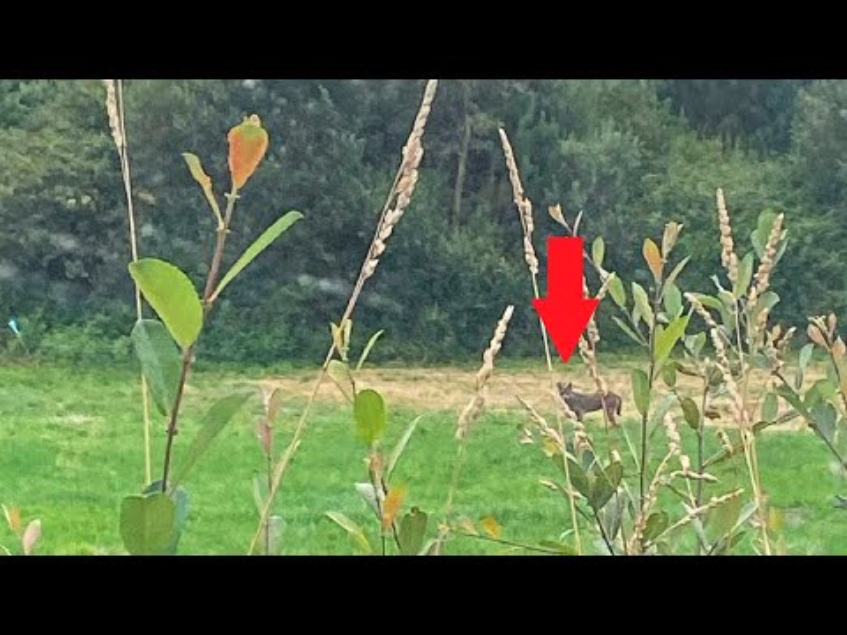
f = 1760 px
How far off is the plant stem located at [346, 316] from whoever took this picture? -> 1.66 m
